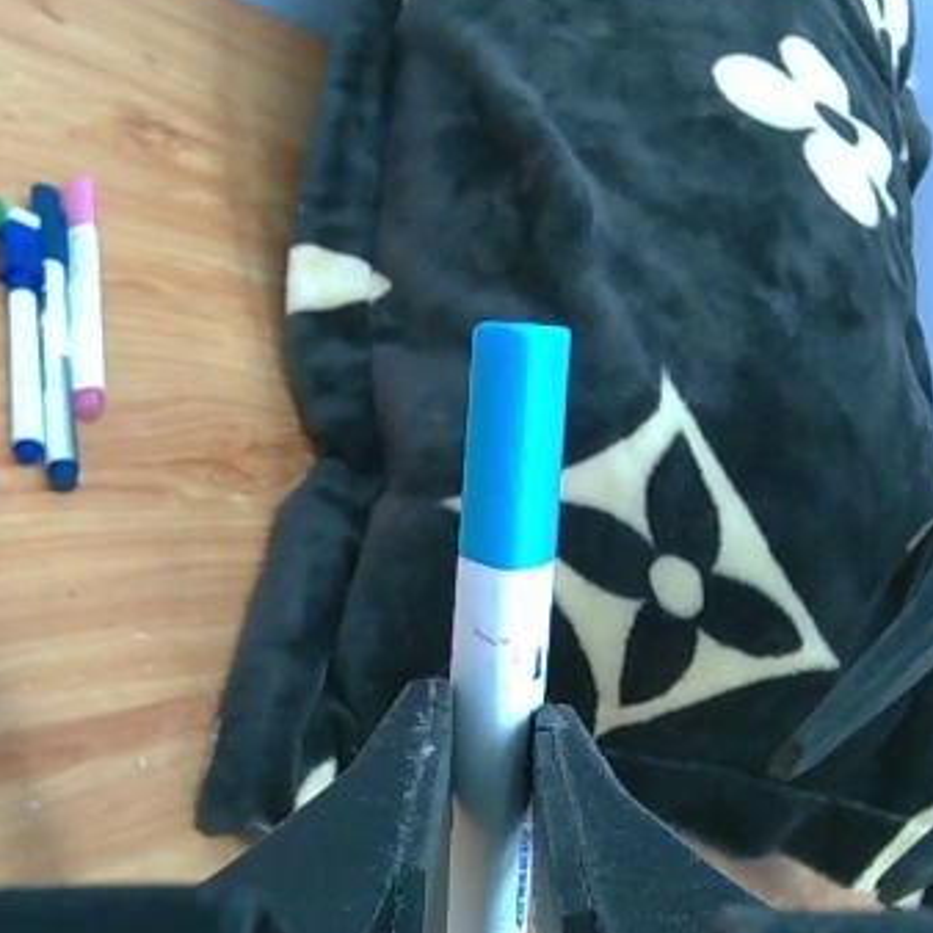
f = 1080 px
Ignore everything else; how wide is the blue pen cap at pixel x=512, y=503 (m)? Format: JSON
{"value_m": 0.012}
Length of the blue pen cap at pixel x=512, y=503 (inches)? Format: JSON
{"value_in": 1.2}
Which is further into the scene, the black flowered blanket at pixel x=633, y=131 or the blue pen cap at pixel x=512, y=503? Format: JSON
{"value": "black flowered blanket"}
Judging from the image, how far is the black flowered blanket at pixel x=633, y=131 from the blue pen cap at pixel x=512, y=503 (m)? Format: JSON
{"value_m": 0.382}
